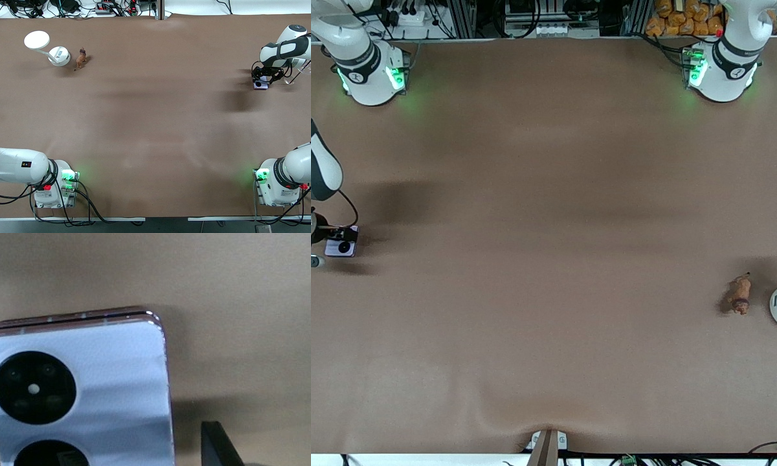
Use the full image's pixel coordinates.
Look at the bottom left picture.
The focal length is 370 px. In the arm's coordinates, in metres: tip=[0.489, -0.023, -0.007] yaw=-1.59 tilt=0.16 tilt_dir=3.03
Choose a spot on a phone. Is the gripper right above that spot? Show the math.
Phone: at (78, 413)
Going straight down, the gripper lands at: (94, 429)
Error right in the picture: about -0.004 m
Error up in the picture: about 0.019 m
Picture right, in the arm's axes = (cos(yaw), sin(yaw)) = (cos(-1.59), sin(-1.59)) = (-0.019, -1.000)
Picture up, in the arm's axes = (-sin(yaw), cos(yaw)) = (1.000, -0.019)
Move = error right * picture right + error up * picture up = -0.004 * (-0.019, -1.000) + 0.019 * (1.000, -0.019) = (0.019, 0.004) m
Target = tip + move = (0.489, -0.023) + (0.019, 0.004) = (0.508, -0.019) m
Length of the move = sqrt(0.019^2 + 0.004^2) = 0.019 m
Lined up (within 0.02 m)? 0.019 < 0.02, so yes
